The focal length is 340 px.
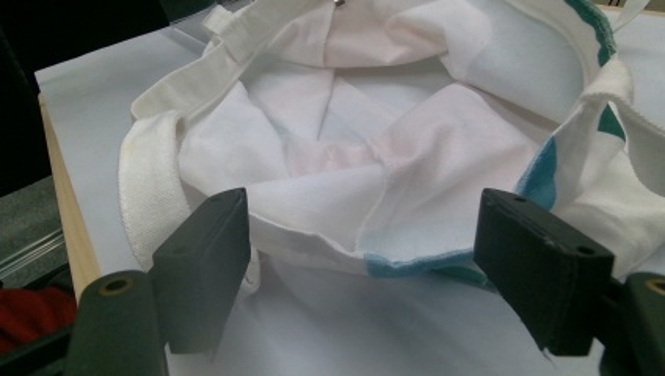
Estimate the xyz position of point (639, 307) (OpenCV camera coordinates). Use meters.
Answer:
(0.052, 0.020, 0.057)

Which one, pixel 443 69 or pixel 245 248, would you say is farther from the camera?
pixel 443 69

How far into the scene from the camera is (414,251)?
0.515 feet

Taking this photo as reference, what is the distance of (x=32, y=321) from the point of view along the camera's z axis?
0.290 meters

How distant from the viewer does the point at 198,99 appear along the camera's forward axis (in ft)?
0.778

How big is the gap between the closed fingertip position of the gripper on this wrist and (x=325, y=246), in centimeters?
1.8

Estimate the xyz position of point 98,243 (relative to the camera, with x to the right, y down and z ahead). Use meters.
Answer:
(-0.156, 0.037, 0.225)

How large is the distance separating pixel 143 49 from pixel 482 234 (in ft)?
1.780

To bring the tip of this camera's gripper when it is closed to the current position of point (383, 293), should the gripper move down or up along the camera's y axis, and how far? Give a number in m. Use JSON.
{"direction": "down", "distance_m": 0.046}

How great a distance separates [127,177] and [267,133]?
10.9cm

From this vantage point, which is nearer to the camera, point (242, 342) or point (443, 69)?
point (242, 342)

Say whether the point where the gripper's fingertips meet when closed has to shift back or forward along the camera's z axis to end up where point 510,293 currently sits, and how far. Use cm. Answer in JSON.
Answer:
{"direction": "back", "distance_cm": 2.8}

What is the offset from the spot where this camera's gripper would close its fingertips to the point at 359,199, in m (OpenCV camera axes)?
(0.004, -0.001, 0.048)

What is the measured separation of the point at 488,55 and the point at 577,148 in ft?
0.388

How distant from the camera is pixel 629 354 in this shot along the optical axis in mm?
59

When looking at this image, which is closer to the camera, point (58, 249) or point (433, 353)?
point (433, 353)

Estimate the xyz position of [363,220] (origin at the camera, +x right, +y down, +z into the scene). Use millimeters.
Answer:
(15, 15, 162)

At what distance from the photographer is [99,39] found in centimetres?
96.0

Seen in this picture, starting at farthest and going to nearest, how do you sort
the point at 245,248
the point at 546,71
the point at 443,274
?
the point at 546,71 → the point at 443,274 → the point at 245,248

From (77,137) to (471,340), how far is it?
0.382 metres

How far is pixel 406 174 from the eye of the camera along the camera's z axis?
0.165m

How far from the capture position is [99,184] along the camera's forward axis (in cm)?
27.4

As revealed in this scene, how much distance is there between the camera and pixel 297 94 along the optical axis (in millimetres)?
293

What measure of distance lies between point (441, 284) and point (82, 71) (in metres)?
0.529

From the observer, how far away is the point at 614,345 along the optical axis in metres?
0.063

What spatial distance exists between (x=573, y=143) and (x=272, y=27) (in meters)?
0.247

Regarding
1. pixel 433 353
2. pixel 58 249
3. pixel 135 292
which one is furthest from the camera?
pixel 58 249
